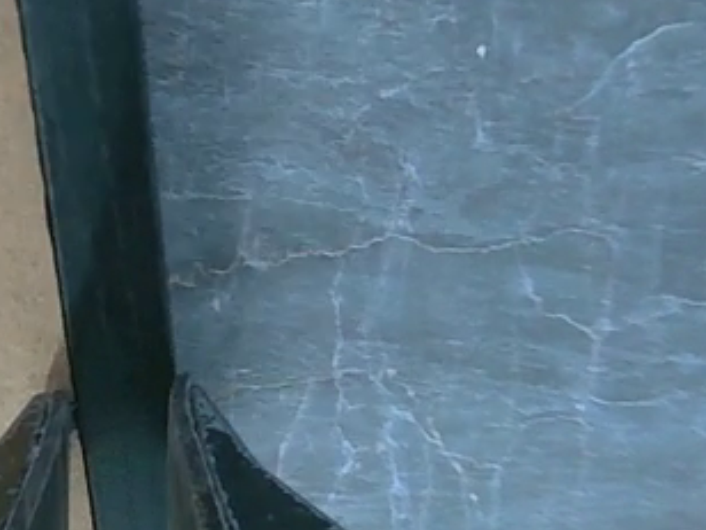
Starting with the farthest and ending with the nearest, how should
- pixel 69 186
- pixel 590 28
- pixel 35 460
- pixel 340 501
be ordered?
pixel 340 501
pixel 590 28
pixel 69 186
pixel 35 460

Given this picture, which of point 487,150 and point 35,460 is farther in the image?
point 487,150

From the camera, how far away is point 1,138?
0.450ft

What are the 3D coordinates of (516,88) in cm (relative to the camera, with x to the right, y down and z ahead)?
(2.4, -2.7, 16.0)

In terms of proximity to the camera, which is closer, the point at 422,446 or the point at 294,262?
the point at 294,262

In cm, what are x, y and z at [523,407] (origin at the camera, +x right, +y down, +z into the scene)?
(2.9, 2.5, 18.4)

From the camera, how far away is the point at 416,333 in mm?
172

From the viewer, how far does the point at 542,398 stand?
184 mm

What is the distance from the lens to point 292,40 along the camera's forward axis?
0.15m

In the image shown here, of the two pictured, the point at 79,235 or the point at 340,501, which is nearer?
the point at 79,235

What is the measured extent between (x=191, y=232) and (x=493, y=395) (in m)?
0.06

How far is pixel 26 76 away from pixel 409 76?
5.7 cm

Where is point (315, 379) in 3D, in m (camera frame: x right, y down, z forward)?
(-0.007, 0.019, 0.170)

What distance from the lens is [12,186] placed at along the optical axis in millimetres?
140

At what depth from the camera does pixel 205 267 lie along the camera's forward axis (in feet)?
0.51

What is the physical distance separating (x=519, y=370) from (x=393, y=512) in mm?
34

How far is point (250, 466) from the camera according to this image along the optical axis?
4.23 inches

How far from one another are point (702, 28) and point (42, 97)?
100 mm

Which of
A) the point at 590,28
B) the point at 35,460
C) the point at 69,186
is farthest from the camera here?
the point at 590,28

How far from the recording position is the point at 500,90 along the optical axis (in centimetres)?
16.0

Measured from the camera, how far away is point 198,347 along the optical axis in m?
0.16

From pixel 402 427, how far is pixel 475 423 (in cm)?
1.3

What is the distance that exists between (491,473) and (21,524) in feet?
0.38
